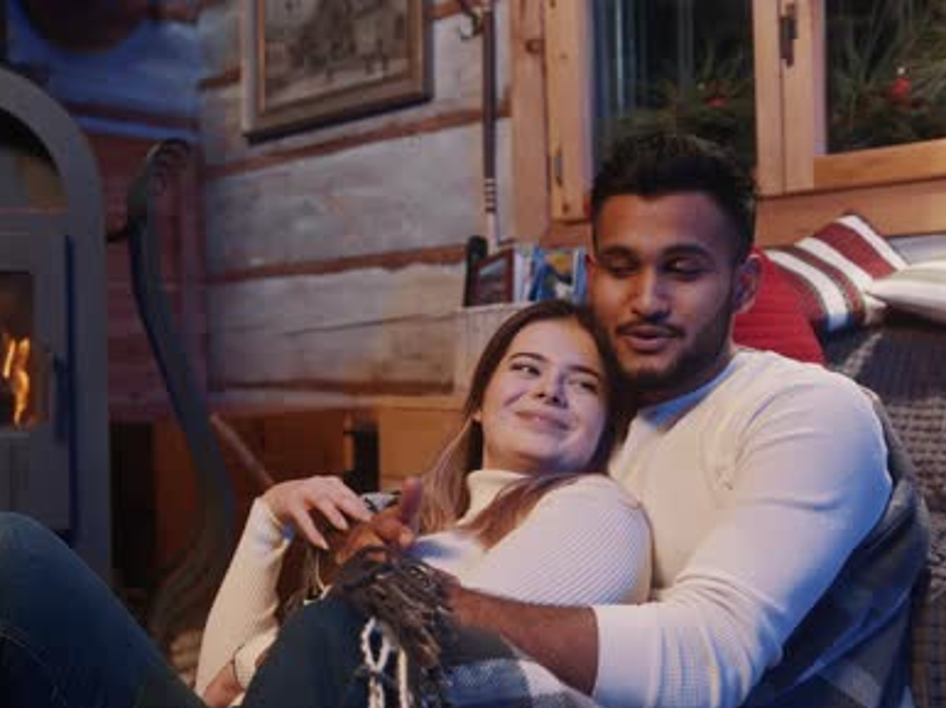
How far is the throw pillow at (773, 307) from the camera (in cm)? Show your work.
Opposite edges: (732, 332), (825, 357)
Physical size ≈ 13.9 cm
Size in the image = √((825 − 732)² + (357 − 332)²) = 96 px
Focal length ≈ 1280 px
Distance = focal length × physical size / size in the image = 1280 × 13.9 / 96 = 185.3 cm
